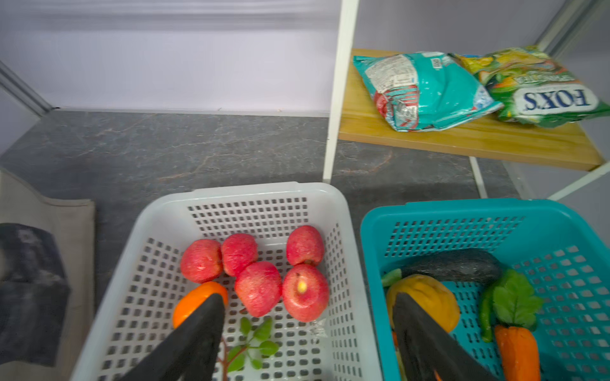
fingertip plane to the teal basket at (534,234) (centimeters): 15.3
the red apple at (306,290) depth (centimeters): 26.1
side shift to align with the teal basket (centimeters; positive means right): 29.4
